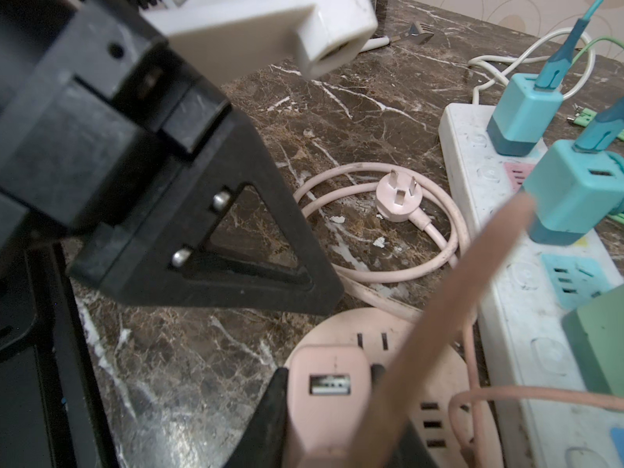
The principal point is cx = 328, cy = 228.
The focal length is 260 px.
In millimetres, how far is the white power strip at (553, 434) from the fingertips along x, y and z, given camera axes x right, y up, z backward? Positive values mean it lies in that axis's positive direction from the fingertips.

(95, -30, -16)

